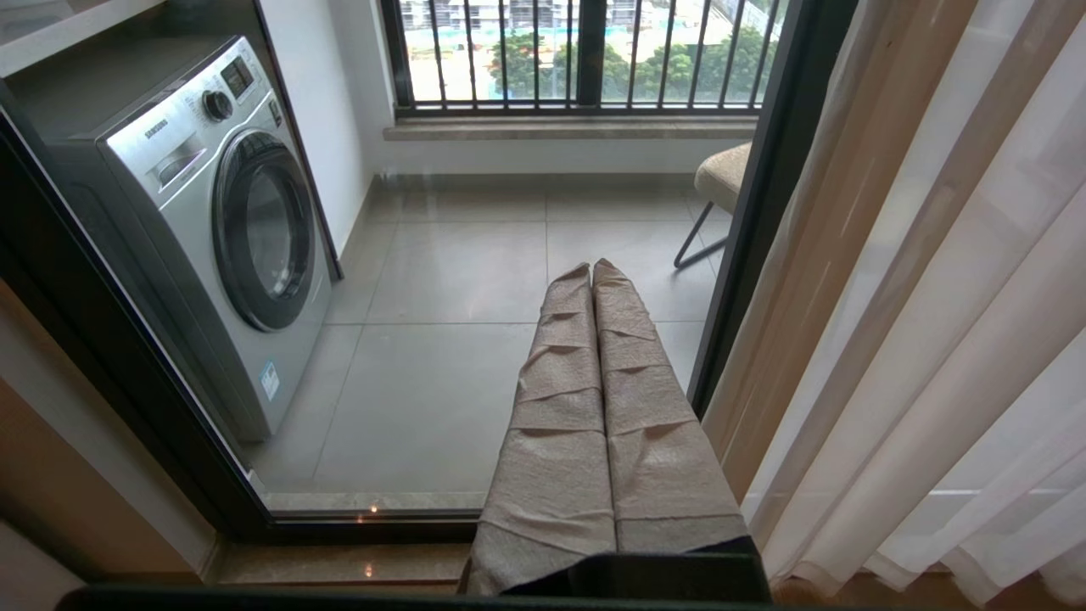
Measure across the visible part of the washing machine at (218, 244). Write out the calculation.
True span: about 88.3 cm
Opposite edges: (121, 43), (291, 396)
Span in pixels = sqrt((291 - 121)^2 + (396 - 43)^2) = 392 px
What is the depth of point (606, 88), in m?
2.154
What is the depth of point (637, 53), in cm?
206.3
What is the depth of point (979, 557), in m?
1.093
